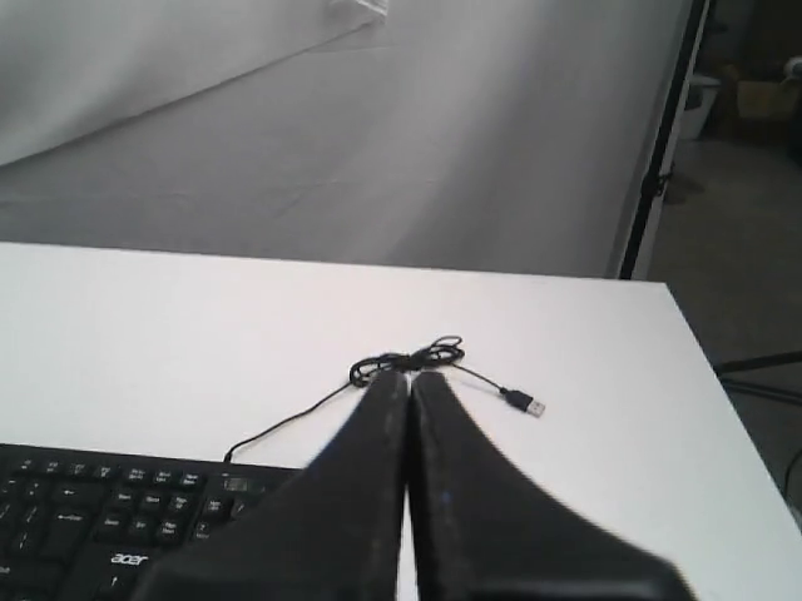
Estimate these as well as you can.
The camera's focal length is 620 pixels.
fingers to the keyboard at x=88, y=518 forward along the gripper's axis:
22.8cm
the keyboard alignment move from the gripper axis:
left 20.3cm, down 21.8cm
